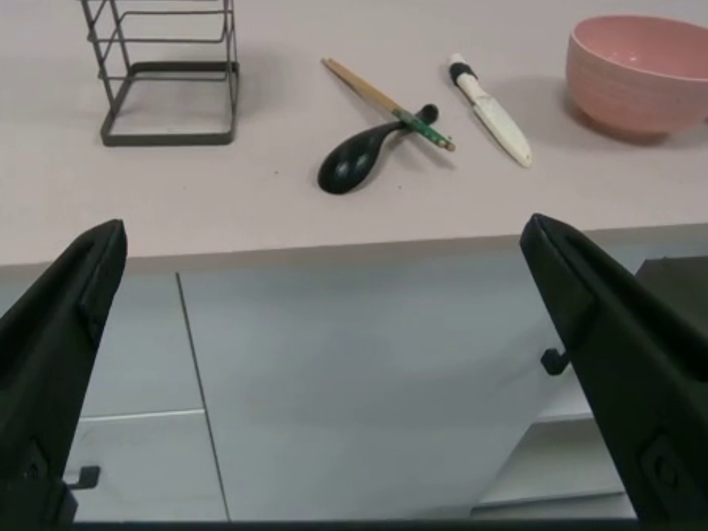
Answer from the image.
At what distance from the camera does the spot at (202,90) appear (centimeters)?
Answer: 50.5 centimeters.
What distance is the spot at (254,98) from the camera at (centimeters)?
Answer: 50.6 centimeters.
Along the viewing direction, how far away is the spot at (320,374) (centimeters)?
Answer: 48.6 centimeters.
